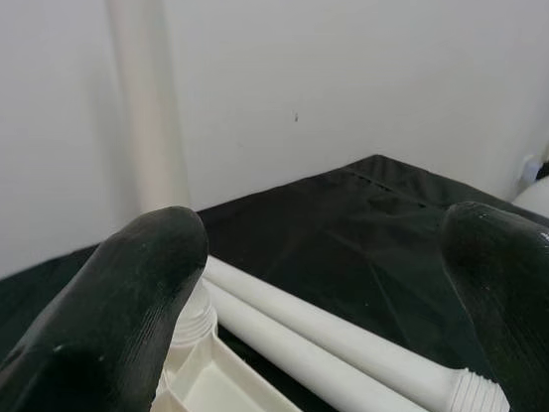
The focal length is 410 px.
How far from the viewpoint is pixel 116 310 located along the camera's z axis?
0.06 meters

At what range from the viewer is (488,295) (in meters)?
0.08

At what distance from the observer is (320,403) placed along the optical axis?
29.9 cm

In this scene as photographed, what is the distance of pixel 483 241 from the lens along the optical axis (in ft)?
0.26

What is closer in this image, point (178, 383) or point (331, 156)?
point (178, 383)

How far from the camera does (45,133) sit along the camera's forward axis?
36.2cm

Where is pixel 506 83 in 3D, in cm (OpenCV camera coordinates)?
(50.6, -26.6, 85.0)

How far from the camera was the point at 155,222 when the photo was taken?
8.3cm

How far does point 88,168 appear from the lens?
1.296ft

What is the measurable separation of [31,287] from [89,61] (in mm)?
221

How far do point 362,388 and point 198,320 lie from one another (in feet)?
0.42

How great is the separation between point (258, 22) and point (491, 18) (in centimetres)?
56.4

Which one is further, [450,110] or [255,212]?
[450,110]

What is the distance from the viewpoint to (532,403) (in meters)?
0.07

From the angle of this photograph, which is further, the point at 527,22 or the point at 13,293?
the point at 527,22

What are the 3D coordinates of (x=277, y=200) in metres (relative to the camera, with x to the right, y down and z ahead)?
(0.005, -0.008, 0.566)

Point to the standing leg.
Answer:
[149, 113]

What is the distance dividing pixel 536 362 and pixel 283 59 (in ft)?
1.59
